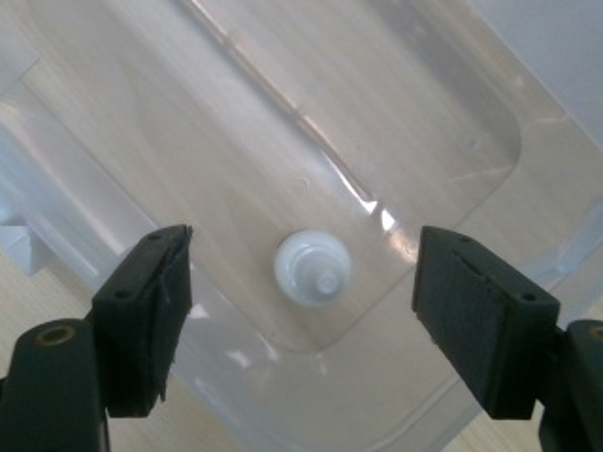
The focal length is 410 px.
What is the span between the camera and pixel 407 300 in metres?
0.226

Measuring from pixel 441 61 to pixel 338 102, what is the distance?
0.060 metres

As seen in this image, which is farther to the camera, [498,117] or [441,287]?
[498,117]

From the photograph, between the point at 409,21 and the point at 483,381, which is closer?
the point at 483,381

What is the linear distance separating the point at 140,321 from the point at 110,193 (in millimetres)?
161

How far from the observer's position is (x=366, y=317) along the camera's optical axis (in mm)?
224

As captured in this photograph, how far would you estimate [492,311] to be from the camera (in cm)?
7.6

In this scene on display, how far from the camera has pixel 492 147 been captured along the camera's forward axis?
229mm

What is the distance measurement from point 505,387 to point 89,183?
20.3cm

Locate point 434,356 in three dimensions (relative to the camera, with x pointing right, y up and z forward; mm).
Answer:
(71, -71, 228)

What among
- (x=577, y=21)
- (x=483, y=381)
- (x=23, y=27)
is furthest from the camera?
(x=577, y=21)

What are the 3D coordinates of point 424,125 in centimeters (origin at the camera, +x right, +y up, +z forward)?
(6.5, 5.4, 22.5)

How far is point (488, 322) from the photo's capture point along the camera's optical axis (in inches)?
3.03

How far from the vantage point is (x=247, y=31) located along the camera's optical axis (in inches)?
8.37

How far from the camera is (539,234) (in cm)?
23.3

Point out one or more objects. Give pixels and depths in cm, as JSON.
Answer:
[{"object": "box floor", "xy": [178, 123], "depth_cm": 21.0}]

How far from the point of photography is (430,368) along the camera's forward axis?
0.228 m
